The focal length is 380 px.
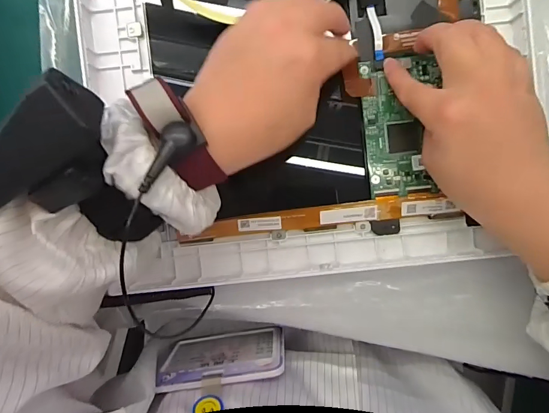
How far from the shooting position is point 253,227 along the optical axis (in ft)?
0.871

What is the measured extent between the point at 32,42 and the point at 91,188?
0.171 meters

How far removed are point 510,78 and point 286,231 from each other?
0.163 meters

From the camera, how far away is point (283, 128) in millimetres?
202

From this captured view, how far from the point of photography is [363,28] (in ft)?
0.863

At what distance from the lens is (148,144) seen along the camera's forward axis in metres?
0.191

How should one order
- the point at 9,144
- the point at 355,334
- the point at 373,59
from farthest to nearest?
the point at 355,334, the point at 373,59, the point at 9,144

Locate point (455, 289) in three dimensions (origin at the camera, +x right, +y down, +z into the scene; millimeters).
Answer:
(129, 59, 269)

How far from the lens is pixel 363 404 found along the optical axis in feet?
0.844

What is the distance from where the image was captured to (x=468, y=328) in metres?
0.276

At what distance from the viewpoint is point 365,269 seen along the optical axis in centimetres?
26.1

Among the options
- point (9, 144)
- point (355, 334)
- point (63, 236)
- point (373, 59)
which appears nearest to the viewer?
point (9, 144)

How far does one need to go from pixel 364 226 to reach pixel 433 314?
84 mm

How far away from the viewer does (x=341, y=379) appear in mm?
274

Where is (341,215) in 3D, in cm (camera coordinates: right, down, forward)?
(4.7, 0.7, 26.4)

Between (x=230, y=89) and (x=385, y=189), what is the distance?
0.430ft

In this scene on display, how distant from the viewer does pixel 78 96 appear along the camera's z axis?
6.70 inches

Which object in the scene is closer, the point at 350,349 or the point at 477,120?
the point at 477,120

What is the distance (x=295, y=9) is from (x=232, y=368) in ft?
0.752

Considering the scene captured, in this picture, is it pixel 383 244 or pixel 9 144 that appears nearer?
pixel 9 144

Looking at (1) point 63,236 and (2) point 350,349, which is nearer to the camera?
(1) point 63,236

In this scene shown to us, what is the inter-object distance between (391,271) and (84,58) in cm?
25.8

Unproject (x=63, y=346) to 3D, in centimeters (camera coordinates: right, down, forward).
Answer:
(-11.7, 7.8, 20.9)
